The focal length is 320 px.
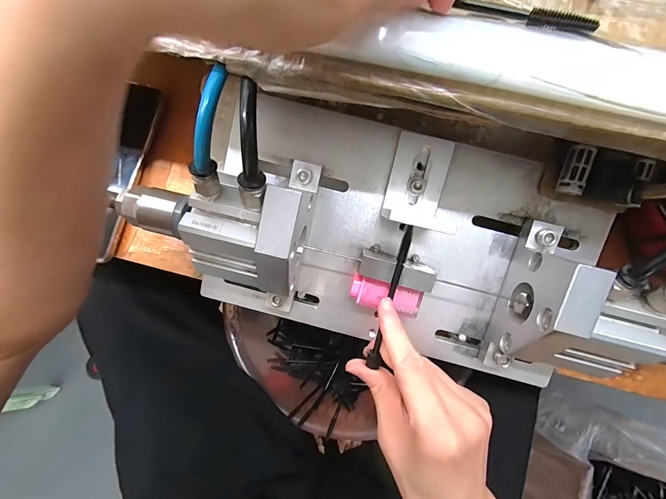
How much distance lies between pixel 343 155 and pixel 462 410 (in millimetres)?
176

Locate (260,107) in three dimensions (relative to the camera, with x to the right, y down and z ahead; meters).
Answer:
(-0.050, -0.098, 0.224)

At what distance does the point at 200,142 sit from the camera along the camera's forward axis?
167mm

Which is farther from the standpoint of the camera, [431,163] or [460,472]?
[431,163]

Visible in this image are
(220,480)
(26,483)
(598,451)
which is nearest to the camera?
(220,480)

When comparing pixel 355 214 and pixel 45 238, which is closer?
pixel 45 238

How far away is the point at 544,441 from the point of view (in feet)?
1.873

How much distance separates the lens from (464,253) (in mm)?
235

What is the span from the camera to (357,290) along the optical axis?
22.4 centimetres

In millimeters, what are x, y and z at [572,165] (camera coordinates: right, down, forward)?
(149, -53, 202)

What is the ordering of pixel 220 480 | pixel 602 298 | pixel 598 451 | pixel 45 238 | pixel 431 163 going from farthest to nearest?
pixel 598 451 > pixel 220 480 > pixel 431 163 > pixel 602 298 > pixel 45 238

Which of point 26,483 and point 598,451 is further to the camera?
point 26,483

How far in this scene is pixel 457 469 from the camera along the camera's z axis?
168mm

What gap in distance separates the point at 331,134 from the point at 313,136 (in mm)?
13

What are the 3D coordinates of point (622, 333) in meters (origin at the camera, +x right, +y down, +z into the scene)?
(0.159, 0.046, 0.178)

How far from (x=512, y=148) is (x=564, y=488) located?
0.575m

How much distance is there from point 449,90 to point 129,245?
277 millimetres

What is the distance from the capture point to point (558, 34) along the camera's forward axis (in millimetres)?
134

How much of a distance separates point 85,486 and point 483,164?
1.117 metres

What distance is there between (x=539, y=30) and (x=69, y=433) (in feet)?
3.739

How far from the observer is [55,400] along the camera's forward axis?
962 millimetres

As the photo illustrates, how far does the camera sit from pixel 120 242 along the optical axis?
28.1 centimetres

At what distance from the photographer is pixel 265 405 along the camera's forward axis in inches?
15.75
